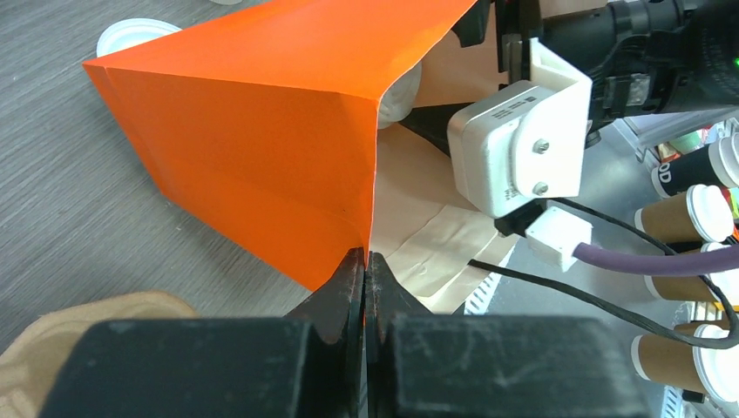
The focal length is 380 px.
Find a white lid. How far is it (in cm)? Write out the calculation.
Pixel: (129, 32)
Opposite edges: (97, 43), (164, 21)
Span in the image = √((164 − 97)² + (43 − 21)²) = 71 px
Physical span ≈ 5.9 cm
Depth = focal length × physical span ÷ span in the image = 380 × 5.9 ÷ 71 = 31.6 cm
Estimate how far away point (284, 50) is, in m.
0.152
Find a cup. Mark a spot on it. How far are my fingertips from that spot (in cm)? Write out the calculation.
Where the fingertips would meet: pixel (363, 256), depth ≈ 14.9 cm
Cup: pixel (691, 217), depth ≈ 55.6 cm
Forward = object depth − fingertip depth = 55.6 − 14.9 = 40.7 cm
Right of the fingertips ≈ 48.4 cm
Down from the fingertips ≈ -0.9 cm
Distance = √(forward² + right² + down²) = √(40.7² + 48.4² + (-0.9)²) = 63.2 cm
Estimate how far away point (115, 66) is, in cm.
20.7
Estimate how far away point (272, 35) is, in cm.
17.5
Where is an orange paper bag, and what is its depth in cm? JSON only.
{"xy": [242, 97], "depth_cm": 14.1}
